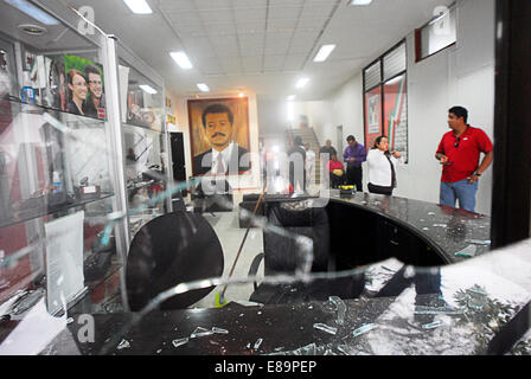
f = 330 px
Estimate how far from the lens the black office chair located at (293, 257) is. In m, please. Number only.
2.34
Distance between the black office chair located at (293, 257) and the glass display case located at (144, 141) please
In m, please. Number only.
1.34
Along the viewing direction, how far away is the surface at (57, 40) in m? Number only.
1.43
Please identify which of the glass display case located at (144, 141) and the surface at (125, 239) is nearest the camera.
surface at (125, 239)
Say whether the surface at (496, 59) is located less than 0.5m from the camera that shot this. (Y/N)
N
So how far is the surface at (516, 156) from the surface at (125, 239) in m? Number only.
1.91
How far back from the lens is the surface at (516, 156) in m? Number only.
0.73
